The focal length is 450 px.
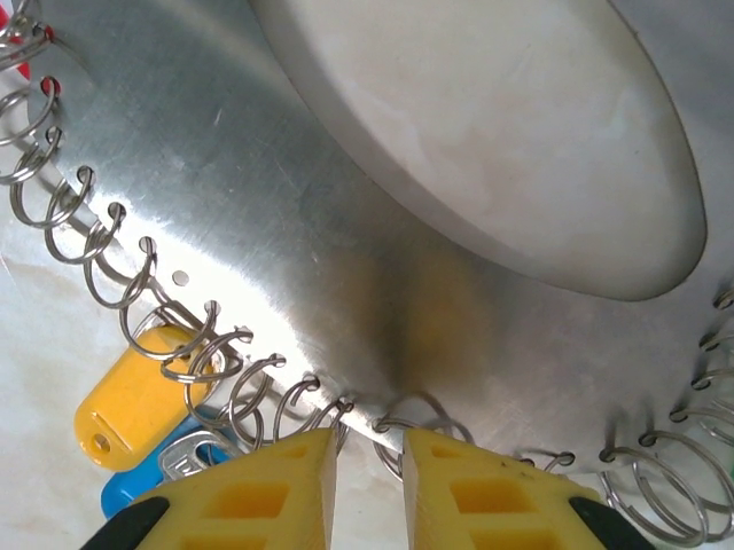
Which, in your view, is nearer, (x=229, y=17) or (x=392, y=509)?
(x=229, y=17)

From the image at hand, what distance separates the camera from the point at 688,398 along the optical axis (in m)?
0.103

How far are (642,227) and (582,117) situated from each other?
0.027 m

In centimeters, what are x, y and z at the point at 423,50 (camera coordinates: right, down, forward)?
(1.1, -4.6, 9.0)

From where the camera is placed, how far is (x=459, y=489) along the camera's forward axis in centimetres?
7.1

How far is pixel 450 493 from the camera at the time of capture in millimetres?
66

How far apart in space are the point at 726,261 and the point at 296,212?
0.305 ft

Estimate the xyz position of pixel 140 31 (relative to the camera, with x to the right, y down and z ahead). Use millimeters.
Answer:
(-47, -51, 92)

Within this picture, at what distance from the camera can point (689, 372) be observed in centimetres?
10.2

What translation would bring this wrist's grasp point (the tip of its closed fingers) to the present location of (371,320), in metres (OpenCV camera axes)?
(0.000, -0.026, 0.011)

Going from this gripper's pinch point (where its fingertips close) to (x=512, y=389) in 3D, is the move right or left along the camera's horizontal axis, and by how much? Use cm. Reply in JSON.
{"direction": "right", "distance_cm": 3.4}

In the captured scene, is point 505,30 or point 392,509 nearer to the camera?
point 505,30

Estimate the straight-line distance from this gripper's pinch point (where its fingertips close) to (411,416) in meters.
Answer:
0.020

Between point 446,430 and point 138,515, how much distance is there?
72 millimetres

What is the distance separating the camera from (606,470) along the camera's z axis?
4.33 inches

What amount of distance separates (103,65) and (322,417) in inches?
3.63

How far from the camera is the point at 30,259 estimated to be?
0.364ft

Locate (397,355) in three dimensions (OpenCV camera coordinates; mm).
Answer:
(7, 18, 106)

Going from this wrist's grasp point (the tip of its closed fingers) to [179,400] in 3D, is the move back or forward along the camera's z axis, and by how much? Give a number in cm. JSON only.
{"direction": "forward", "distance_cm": 1.8}

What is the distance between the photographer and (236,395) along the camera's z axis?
4.46 inches

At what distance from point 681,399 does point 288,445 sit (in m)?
0.090

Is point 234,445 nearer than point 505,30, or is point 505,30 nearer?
point 505,30

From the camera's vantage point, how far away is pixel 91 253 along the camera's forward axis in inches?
4.28

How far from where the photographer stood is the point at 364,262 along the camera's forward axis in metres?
0.102
